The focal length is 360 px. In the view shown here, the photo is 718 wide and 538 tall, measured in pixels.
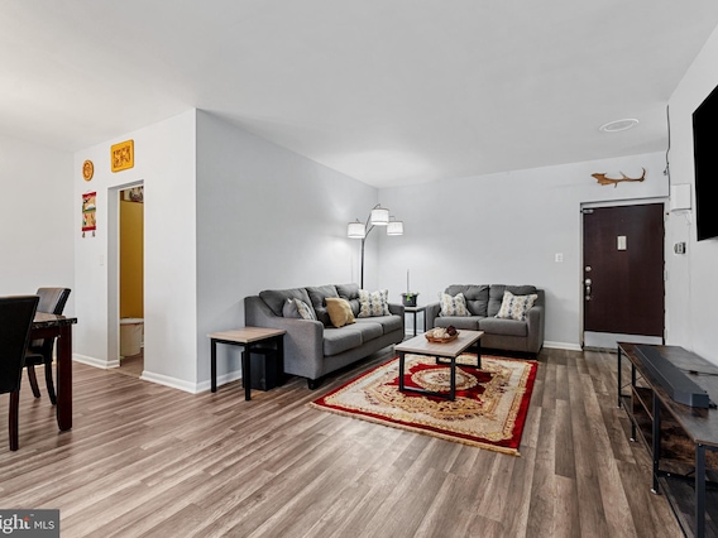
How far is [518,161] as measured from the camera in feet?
15.7

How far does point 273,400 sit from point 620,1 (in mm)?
3582

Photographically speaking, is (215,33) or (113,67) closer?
(215,33)

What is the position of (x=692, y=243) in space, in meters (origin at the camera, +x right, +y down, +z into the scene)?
(2.42, -0.19, 2.51)

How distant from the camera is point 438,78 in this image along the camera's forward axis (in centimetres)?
275

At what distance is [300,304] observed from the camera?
371cm

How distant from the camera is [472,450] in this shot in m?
2.21

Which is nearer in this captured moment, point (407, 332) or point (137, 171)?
point (137, 171)

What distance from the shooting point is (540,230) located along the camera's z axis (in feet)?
16.6

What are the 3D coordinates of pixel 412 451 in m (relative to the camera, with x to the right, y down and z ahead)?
(0.34, 1.13, 2.23)

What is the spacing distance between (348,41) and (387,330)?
3156 mm

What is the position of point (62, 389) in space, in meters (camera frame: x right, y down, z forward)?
(-2.02, 0.83, 2.60)

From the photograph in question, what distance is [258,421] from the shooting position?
2719 mm

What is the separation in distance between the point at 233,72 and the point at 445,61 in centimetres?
155

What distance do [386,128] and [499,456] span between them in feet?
10.2

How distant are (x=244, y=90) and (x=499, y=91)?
2.09 m

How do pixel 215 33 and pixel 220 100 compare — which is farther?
pixel 220 100

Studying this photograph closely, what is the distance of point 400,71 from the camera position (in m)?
2.66

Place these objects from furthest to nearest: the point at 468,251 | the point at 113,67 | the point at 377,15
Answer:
the point at 468,251 → the point at 113,67 → the point at 377,15

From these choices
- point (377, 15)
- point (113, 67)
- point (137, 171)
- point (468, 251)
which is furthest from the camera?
point (468, 251)

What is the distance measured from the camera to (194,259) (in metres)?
3.40

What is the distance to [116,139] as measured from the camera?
13.7 feet

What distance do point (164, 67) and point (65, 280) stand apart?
134 inches
